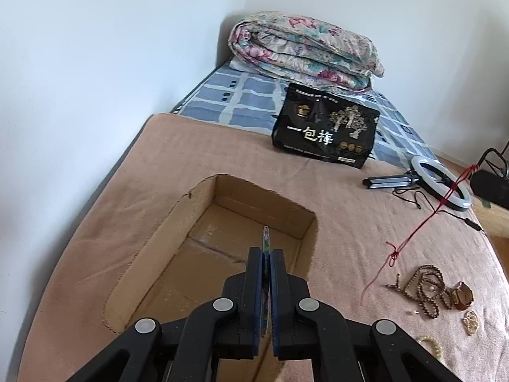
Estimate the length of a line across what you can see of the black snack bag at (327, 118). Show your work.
True span: about 15.1 cm
Edges: (316, 159), (335, 95)
Span in the image = sqrt((335 - 316)^2 + (159 - 95)^2) = 67 px
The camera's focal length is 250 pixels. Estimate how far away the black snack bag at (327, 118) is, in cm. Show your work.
Depth = focal length * true span / span in the image = 250 * 15.1 / 67 = 56.3 cm
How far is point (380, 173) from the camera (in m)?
0.599
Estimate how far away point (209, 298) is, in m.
0.276
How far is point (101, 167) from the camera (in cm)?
37.3
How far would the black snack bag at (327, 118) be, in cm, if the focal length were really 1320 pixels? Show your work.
Depth = focal length * true span / span in the image = 1320 * 15.1 / 67 = 297.5 cm
